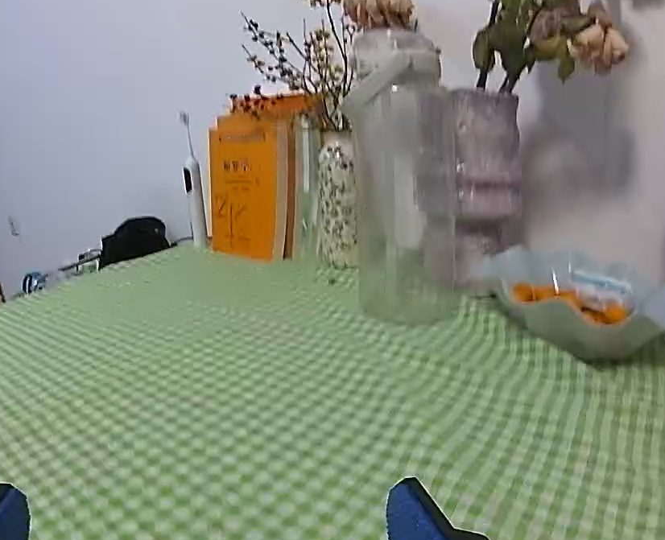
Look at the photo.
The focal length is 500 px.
(1) So which is further, the spot at x=493, y=144 or the spot at x=38, y=208?
Solution: the spot at x=38, y=208
(2) is the spot at x=153, y=303 closer than 1000 mm to the camera
Reply YES or NO.
Solution: YES
(3) Distance of the spot at x=446, y=322 from the lens?
Solution: 496 mm
